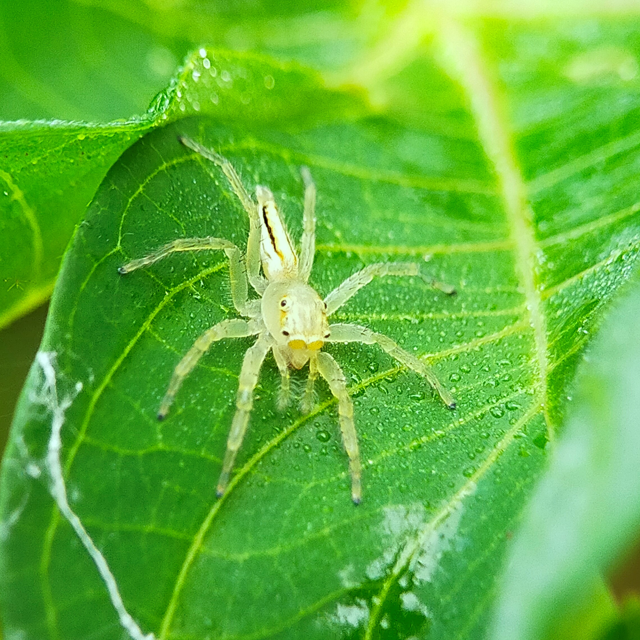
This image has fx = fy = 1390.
Can I get the width of the spider @ (x=283, y=315) (inches)?
Width-wise, the spider @ (x=283, y=315) comes in at 0.6 inches.
What's the distance from my viewpoint to the white web strand (inches)?
The camera is separated from the white web strand by 2.3 inches.
